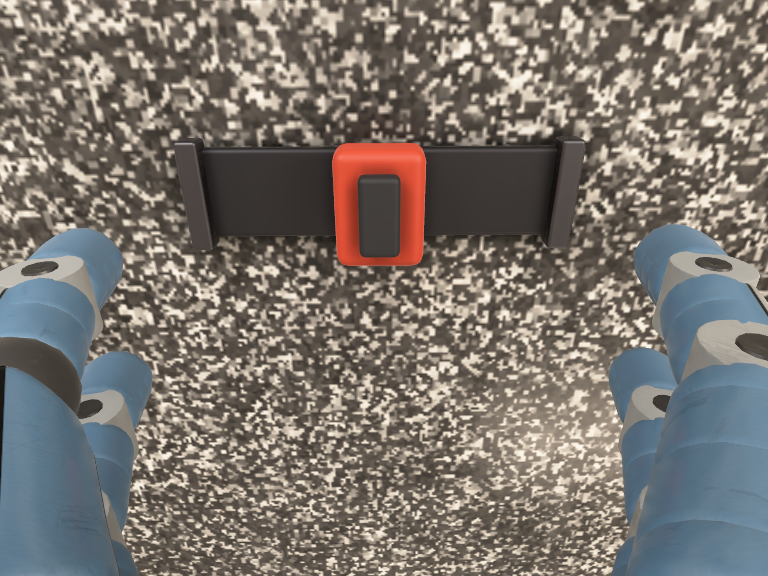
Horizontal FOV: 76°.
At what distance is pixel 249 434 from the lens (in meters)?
0.363

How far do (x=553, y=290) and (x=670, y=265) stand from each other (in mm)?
211

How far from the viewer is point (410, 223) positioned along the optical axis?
24.4cm

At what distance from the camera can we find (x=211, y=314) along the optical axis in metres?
0.317

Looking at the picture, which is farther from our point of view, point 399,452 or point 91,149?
point 399,452

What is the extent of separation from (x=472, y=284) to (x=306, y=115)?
13.9 centimetres

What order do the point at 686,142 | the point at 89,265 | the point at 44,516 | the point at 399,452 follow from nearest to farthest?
1. the point at 44,516
2. the point at 89,265
3. the point at 686,142
4. the point at 399,452

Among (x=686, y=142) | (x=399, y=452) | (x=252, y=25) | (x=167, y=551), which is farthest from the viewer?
(x=167, y=551)

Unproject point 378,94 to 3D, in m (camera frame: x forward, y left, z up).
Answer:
(0.258, 0.003, 0.101)

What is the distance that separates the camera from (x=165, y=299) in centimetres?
31.2

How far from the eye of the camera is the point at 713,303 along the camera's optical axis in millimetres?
87

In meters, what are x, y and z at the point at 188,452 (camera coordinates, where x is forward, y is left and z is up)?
(0.370, 0.147, -0.124)

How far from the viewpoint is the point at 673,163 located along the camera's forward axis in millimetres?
274

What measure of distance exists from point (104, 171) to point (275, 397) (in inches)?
7.01

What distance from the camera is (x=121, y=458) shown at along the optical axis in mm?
110

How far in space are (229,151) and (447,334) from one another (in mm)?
173

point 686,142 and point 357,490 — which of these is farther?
point 357,490

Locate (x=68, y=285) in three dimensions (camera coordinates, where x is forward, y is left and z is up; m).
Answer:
(0.099, 0.063, 0.001)

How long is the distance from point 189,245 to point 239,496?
8.41 inches

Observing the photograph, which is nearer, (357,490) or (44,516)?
(44,516)

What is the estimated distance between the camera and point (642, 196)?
28.3cm

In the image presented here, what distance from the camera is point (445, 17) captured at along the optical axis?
0.242 meters

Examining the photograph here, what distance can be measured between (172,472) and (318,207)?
249mm
